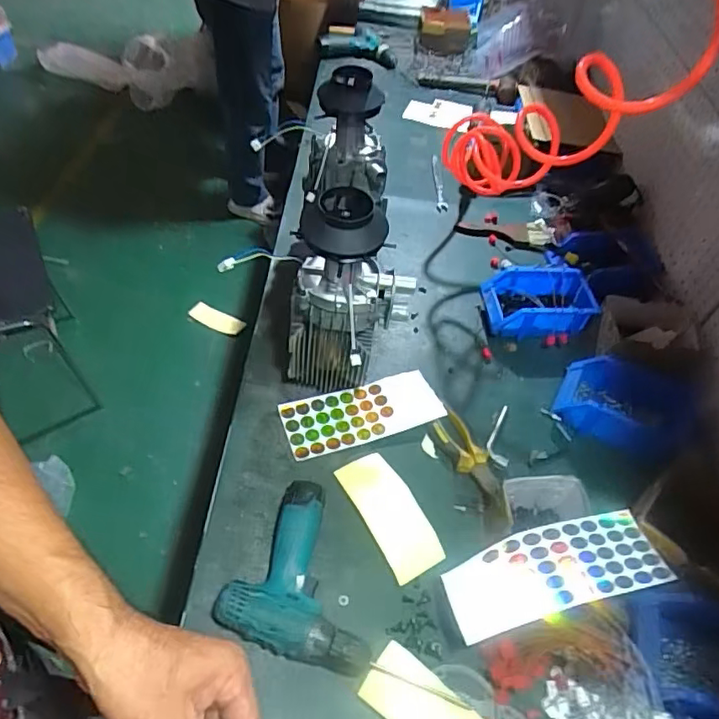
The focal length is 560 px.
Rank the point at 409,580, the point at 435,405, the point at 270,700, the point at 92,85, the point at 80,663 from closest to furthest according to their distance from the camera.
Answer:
the point at 80,663
the point at 270,700
the point at 409,580
the point at 435,405
the point at 92,85

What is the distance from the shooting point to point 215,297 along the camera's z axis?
186.2 cm

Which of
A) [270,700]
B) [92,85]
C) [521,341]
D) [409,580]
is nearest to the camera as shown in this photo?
[270,700]

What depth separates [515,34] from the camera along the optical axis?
5.660ft

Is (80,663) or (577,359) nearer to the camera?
(80,663)

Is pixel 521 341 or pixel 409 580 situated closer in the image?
pixel 409 580

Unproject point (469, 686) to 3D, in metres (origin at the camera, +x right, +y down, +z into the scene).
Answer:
(0.128, 0.382, 0.658)

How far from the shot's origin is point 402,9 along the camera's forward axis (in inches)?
63.13

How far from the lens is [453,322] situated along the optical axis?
3.449 feet

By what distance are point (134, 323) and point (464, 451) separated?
1345 mm

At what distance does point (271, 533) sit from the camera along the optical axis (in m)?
0.751

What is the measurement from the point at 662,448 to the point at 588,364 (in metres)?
0.172

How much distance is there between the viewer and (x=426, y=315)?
1.049 m

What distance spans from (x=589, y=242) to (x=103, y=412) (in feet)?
4.373

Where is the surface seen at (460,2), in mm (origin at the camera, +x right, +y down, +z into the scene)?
(302, -1071, 1688)

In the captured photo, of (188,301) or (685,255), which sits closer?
(685,255)

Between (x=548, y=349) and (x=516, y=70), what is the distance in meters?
1.075

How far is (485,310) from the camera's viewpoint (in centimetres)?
106.4

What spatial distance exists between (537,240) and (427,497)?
69.0 centimetres

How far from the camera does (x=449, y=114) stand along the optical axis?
1541 millimetres

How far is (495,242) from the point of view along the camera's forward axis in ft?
3.922

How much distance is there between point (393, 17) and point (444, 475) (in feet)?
4.762

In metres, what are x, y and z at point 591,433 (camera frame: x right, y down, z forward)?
(0.364, 0.117, 0.888)
